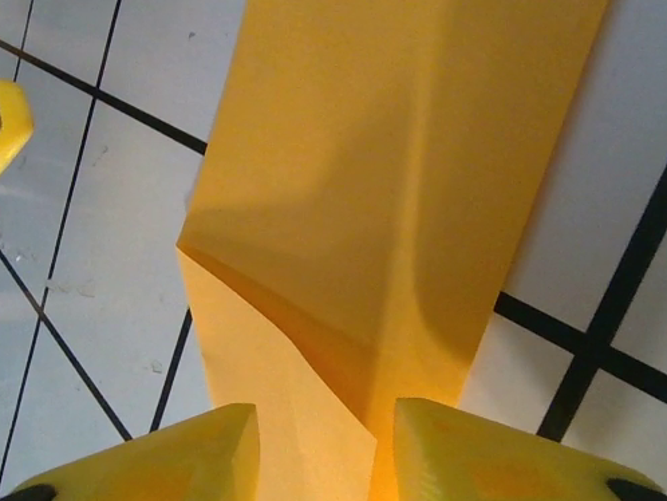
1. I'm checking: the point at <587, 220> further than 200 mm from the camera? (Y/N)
N
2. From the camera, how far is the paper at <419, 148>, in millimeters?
around 108 mm
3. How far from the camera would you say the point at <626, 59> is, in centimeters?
around 8.6 cm
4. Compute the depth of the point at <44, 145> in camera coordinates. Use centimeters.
around 23.8 cm
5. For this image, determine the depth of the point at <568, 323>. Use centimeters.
around 9.0 cm
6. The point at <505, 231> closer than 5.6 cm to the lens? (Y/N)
N
